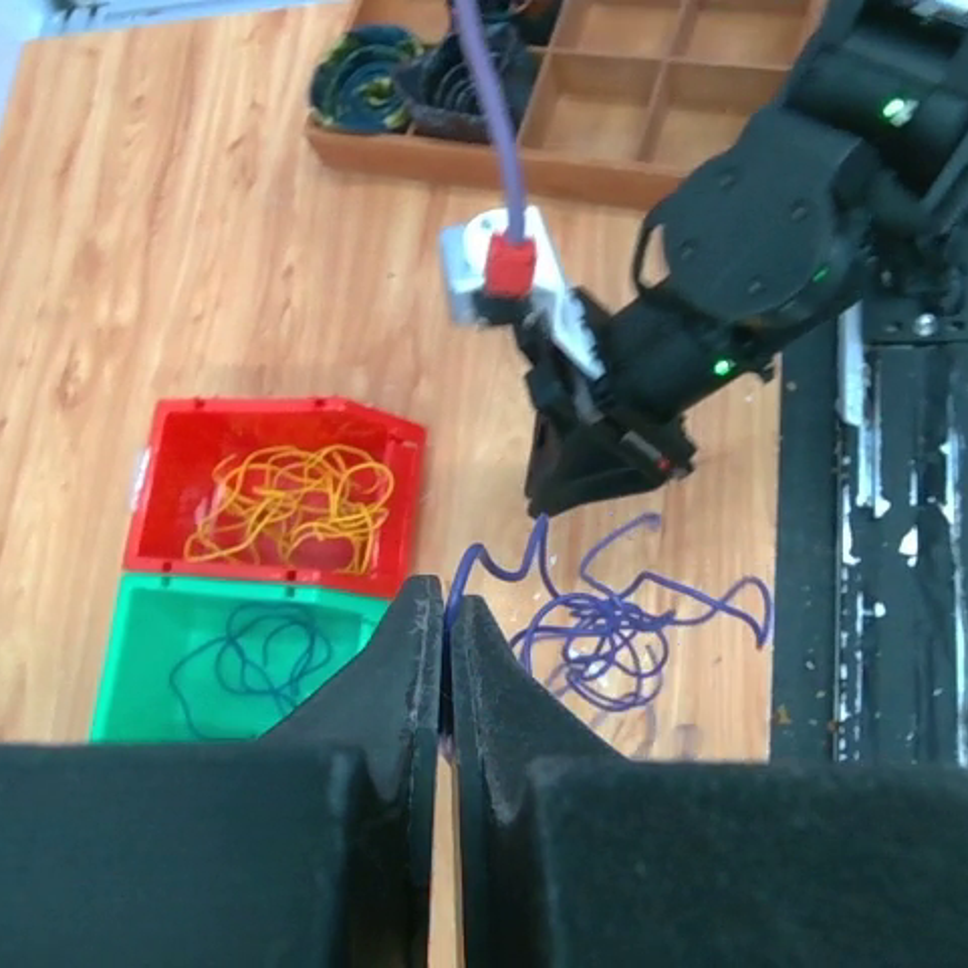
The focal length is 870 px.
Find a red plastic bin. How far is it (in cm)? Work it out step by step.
Location: (206, 428)
Endpoints: (143, 475), (416, 504)
Apparent size = √((416 - 143)² + (504 - 475)²) = 275 px
Real size ≈ 18.4 cm
Distance = focal length × real size / apparent size = 870 × 18.4 / 275 = 58.2 cm
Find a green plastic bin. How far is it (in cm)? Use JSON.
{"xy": [200, 684], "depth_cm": 61.5}
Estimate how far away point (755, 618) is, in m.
0.53
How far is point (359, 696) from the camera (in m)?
0.09
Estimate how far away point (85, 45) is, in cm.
82.0
